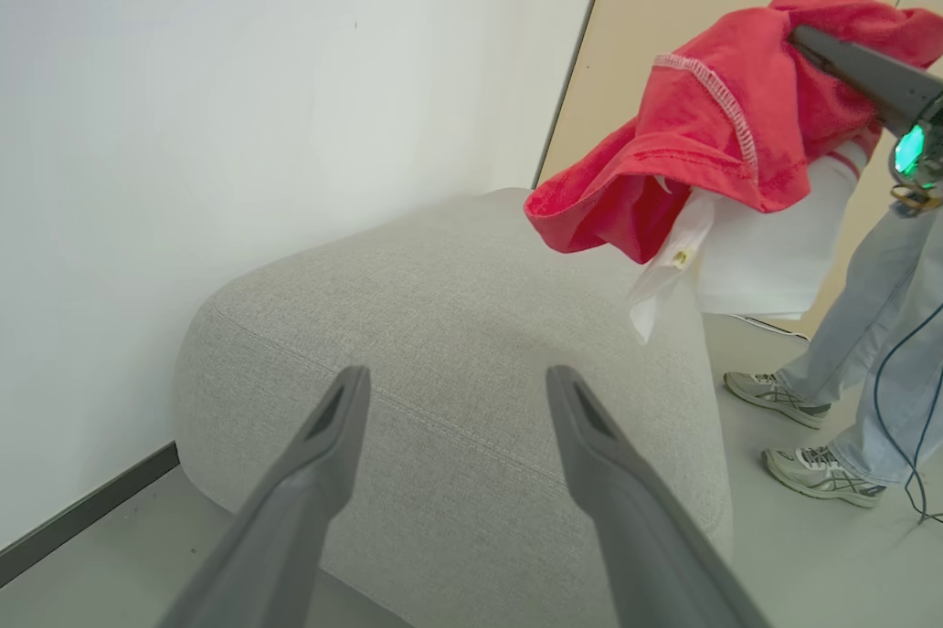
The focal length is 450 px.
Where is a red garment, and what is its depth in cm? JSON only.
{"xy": [728, 135], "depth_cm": 20.7}
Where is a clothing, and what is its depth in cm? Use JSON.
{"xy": [887, 299], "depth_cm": 89.7}
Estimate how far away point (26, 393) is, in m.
0.40
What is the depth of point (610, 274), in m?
0.62
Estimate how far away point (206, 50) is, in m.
0.42
